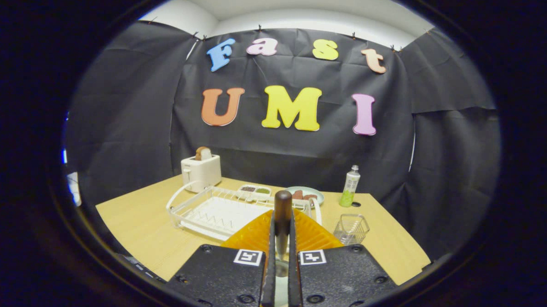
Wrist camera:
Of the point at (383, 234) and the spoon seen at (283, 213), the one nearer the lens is the spoon seen at (283, 213).
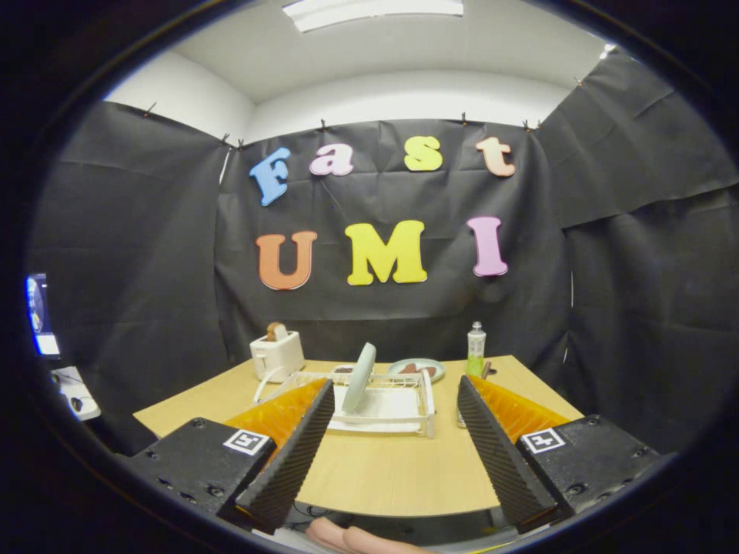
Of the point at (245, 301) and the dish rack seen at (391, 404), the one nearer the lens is the dish rack seen at (391, 404).
